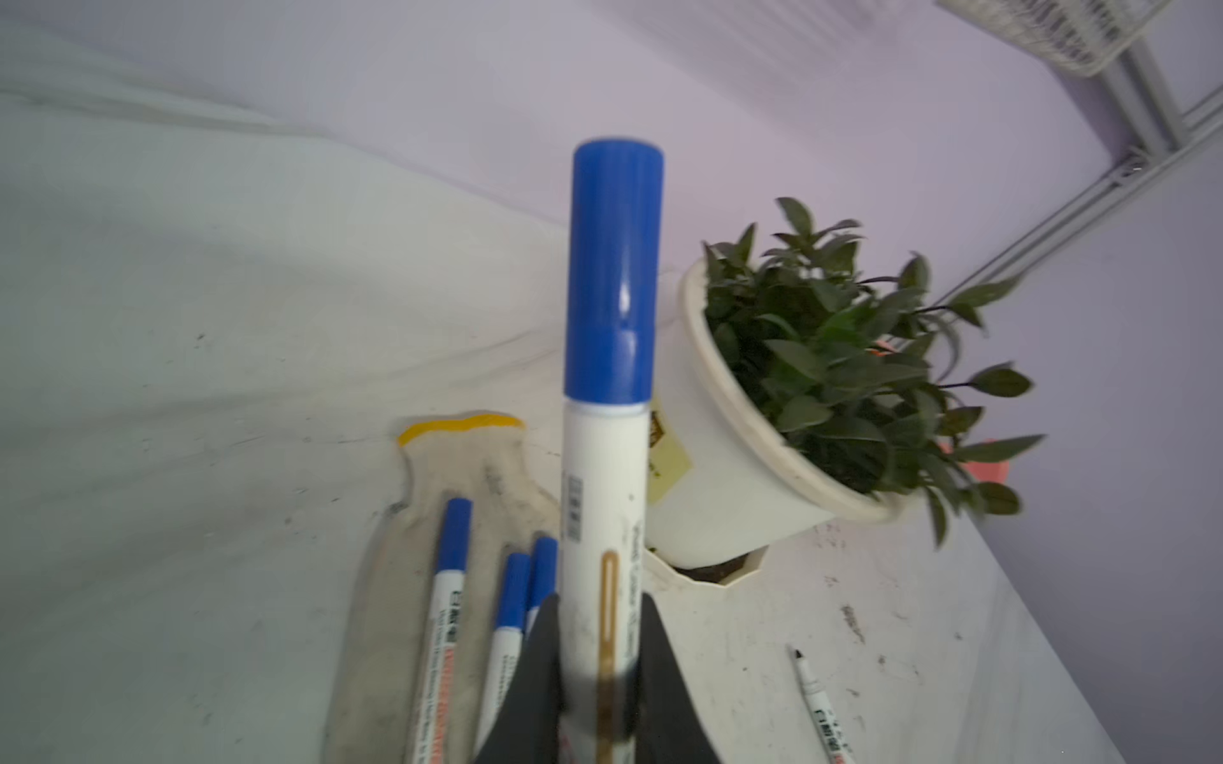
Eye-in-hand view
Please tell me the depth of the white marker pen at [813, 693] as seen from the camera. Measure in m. The depth is 0.284 m.
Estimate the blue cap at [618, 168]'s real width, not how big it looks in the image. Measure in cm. I'd put it at 1.2 cm.
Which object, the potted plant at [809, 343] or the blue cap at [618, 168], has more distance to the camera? The potted plant is the more distant one.
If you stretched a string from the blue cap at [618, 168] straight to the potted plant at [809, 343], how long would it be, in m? Around 0.154 m.
